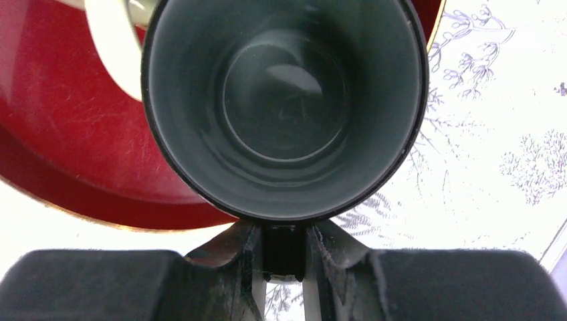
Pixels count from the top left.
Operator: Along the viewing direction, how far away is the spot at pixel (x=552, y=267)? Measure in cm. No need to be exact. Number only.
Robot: 21
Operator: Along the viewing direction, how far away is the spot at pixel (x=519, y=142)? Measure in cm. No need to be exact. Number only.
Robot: 19
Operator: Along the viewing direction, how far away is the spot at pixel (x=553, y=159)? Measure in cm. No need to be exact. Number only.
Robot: 19
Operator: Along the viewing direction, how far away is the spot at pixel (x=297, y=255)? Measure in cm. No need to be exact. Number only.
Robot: 11
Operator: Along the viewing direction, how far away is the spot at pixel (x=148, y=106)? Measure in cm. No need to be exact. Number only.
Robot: 10
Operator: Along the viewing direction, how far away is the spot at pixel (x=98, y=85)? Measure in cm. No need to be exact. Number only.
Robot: 18
